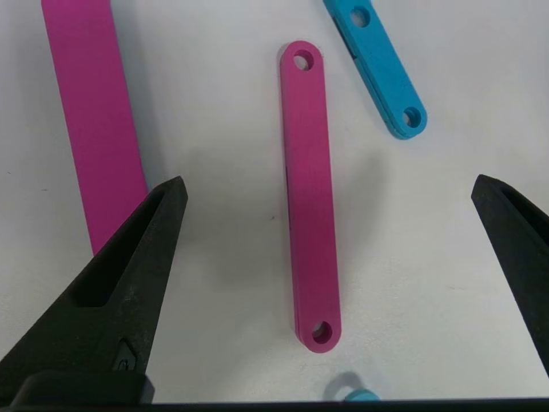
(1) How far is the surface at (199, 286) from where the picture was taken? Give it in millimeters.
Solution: 143 mm
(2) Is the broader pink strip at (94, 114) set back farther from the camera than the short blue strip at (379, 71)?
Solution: nope
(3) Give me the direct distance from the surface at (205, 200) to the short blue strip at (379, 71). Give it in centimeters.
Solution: 9.5 cm
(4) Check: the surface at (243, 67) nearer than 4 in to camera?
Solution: nope
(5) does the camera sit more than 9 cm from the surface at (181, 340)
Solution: yep
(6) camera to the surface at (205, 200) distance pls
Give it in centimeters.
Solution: 14.5 cm
